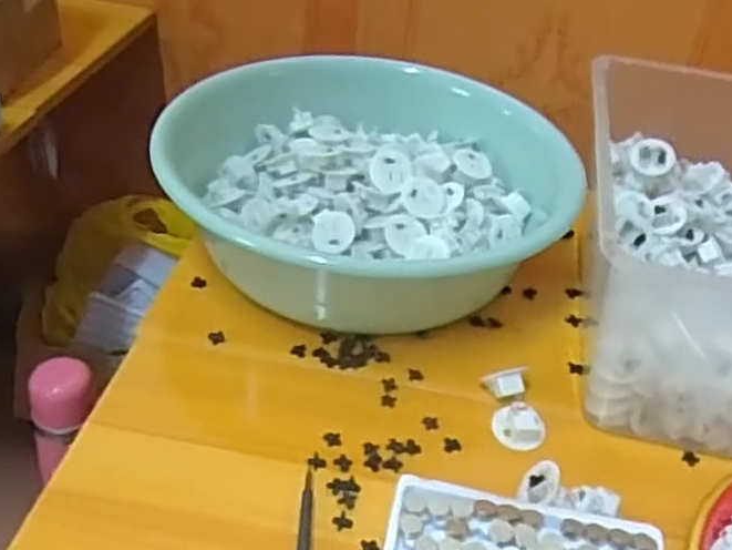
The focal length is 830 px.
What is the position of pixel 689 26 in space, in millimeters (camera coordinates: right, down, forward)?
(345, -266, 888)

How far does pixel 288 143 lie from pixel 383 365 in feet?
0.705

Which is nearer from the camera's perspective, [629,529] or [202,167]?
[629,529]

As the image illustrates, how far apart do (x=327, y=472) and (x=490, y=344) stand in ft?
0.535

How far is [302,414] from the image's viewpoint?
51.2 cm

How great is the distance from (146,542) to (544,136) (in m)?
0.392

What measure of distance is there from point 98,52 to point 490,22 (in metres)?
0.427

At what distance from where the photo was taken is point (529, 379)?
55.3 cm

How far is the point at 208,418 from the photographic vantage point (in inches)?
19.91

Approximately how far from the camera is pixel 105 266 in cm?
109.0

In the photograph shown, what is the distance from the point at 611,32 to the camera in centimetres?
91.1

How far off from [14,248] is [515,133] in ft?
2.980

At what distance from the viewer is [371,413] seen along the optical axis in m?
0.516

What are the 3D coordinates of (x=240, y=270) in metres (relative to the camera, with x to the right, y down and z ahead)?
(-0.086, -0.003, 0.576)

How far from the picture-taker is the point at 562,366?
22.21 inches

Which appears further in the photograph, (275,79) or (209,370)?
(275,79)

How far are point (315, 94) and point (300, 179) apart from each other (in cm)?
7.4

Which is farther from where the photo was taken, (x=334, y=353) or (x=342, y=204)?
(x=342, y=204)

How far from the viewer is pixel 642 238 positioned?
1.937 feet

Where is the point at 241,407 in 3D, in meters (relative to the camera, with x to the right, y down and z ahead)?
(-0.076, 0.081, 0.514)

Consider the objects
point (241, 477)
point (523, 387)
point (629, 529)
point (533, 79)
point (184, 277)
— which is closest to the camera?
point (629, 529)

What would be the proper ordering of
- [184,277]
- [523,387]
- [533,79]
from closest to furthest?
[523,387]
[184,277]
[533,79]

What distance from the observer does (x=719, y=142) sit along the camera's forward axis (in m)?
0.974
